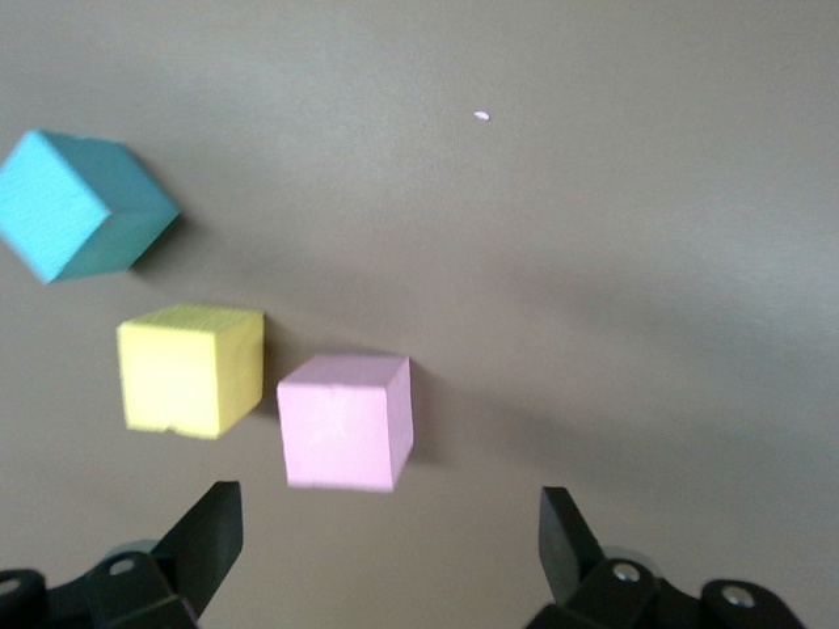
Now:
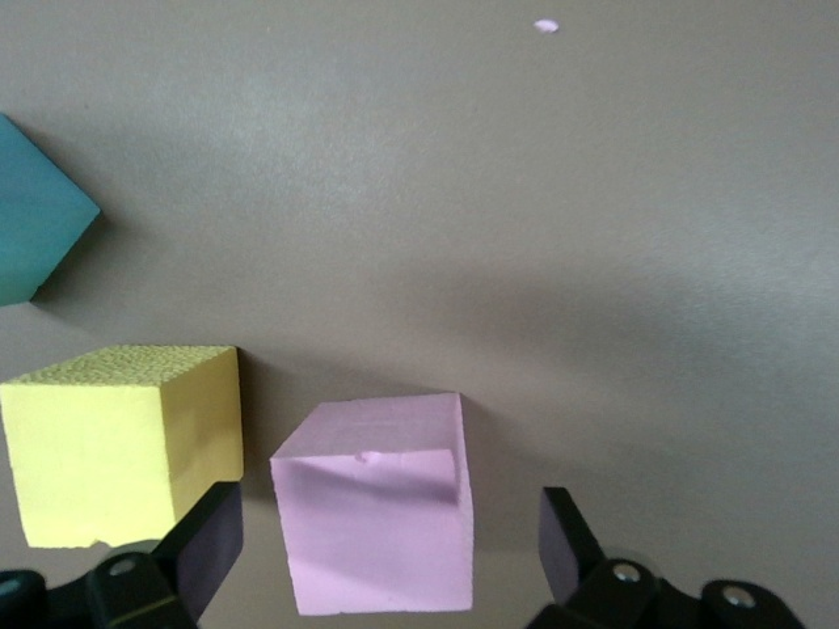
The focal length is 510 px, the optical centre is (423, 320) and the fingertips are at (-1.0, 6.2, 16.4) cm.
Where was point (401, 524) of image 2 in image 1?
[352, 433]
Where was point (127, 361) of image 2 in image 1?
[194, 314]
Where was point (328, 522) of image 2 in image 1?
[309, 427]
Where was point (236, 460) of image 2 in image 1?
[258, 387]
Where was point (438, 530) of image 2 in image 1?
[374, 438]
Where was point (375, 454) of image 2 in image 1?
[340, 387]
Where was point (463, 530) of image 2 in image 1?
[389, 439]
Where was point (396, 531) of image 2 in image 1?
[349, 437]
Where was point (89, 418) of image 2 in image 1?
[171, 350]
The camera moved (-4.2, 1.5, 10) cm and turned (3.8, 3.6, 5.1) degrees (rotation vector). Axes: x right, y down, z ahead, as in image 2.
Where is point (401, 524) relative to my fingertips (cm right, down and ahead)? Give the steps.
Same point in image 1: (352, 433)
Lens distortion: small
Corrected for the turn = (352, 433) rotated by (-3.8, -3.6, -5.1) degrees = (330, 478)
Disparity in x = 330 − 401 = -71 px
Pixels from centre = 330 − 423 = -93 px
Depth = (focal length × move right − pixels from centre × move ahead) / disparity = (510 × (-4.2) − (-93) × 10) / (-71) = (-2142 − (-930)) / (-71) = -1212 / (-71) = 17.1 cm
Right of the camera = (x − centre x) × depth / focal length = (401 − 423) × 17.1 / 510 = -0.7 cm
Down from the camera = (y − centre y) × depth / focal length = (524 − 320) × 17.1 / 510 = 6.8 cm
Offset = (right, down, depth) − fingertips = (-0.7, 6.8, 17.1) − (-1.0, 6.2, 16.4) = (0.3, 0.6, 0.7) cm
Is that point where the fingertips would close? maybe
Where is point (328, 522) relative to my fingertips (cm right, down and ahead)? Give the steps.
Same point in image 1: (309, 427)
Lens distortion: small
Corrected for the turn = (309, 427) rotated by (-3.8, -3.6, -5.1) degrees = (284, 476)
Disparity in y = 476 − 522 = -46 px
Pixels from centre = 476 − 320 = 156 px
Depth = (focal length × move down − pixels from centre × move ahead) / disparity = (510 × 1.5 − 156 × 10) / (-46) = (765 − 1560) / (-46) = -795 / (-46) = 17.3 cm
Right of the camera = (x − centre x) × depth / focal length = (328 − 423) × 17.3 / 510 = -3.2 cm
Down from the camera = (y − centre y) × depth / focal length = (522 − 320) × 17.3 / 510 = 6.9 cm
Offset = (right, down, depth) − fingertips = (-3.2, 6.9, 17.3) − (-1.0, 6.2, 16.4) = (-2.2, 0.7, 0.9) cm
Is that point where the fingertips would close? maybe
